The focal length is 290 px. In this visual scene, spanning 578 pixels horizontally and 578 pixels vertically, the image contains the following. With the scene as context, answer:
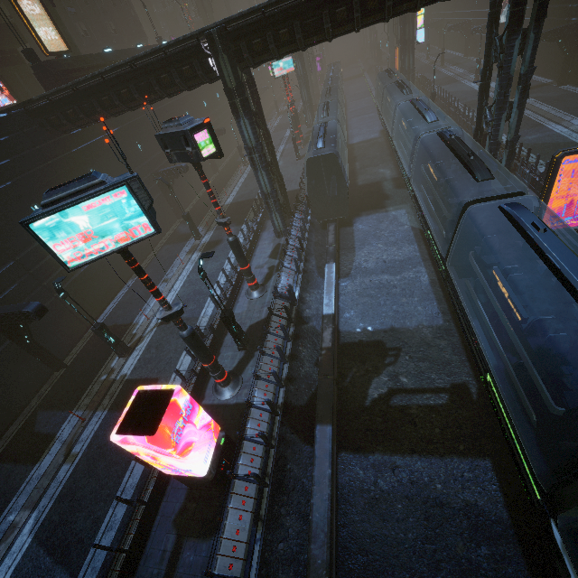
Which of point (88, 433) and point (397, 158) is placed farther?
point (397, 158)

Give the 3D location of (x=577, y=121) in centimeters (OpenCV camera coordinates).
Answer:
(2245, -1303, 2248)

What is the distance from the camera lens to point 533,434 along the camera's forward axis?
7613 millimetres

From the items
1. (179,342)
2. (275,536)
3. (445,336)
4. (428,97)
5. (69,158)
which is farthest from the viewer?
(428,97)

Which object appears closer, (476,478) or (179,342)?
(476,478)

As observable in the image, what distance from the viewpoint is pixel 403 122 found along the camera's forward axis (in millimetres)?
19781

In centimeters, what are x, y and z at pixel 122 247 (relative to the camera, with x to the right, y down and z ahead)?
(-446, -110, 774)

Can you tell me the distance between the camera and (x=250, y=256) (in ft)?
67.6

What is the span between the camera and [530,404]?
7820 millimetres

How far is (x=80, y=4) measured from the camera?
35219mm

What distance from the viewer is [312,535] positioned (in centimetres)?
876

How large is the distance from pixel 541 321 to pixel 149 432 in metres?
10.1

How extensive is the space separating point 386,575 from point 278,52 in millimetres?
20985

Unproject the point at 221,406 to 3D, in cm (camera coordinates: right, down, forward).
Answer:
(-290, 507, 1244)

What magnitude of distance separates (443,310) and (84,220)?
1486cm

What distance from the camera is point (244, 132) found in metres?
17.0

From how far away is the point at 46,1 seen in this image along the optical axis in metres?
22.4

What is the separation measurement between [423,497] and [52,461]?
49.5ft

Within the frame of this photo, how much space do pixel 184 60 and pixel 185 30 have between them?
78.8m

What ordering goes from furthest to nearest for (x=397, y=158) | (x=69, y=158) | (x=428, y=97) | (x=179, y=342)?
(x=428, y=97)
(x=397, y=158)
(x=69, y=158)
(x=179, y=342)

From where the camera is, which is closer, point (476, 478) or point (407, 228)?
point (476, 478)

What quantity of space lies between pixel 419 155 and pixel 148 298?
64.8 feet

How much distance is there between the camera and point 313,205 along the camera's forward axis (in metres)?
21.1
